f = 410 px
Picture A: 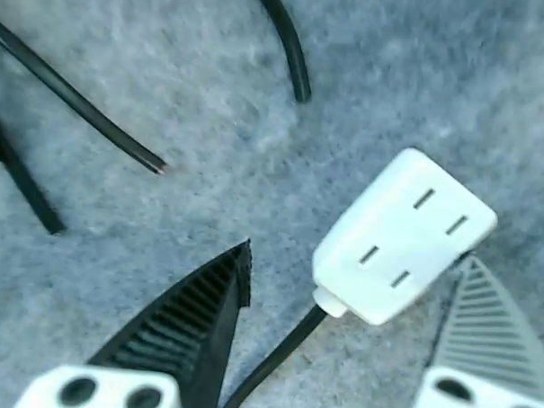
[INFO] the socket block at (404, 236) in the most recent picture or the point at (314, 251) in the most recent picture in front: The socket block at (404, 236) in the most recent picture
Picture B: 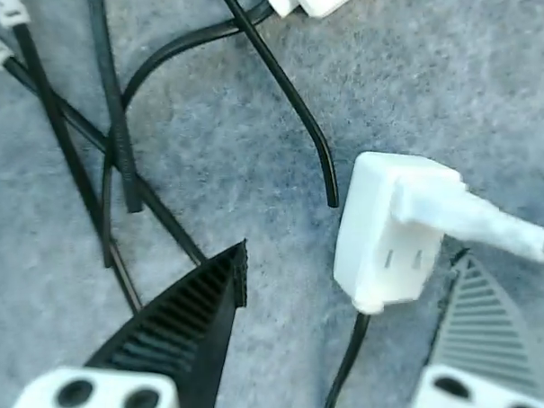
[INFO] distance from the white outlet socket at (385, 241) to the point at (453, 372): 72mm
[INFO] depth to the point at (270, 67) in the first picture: 148mm
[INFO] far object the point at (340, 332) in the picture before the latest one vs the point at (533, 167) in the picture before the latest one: The point at (340, 332) in the picture before the latest one
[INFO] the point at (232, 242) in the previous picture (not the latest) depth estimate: 170mm
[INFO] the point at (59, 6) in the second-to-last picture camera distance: 150mm
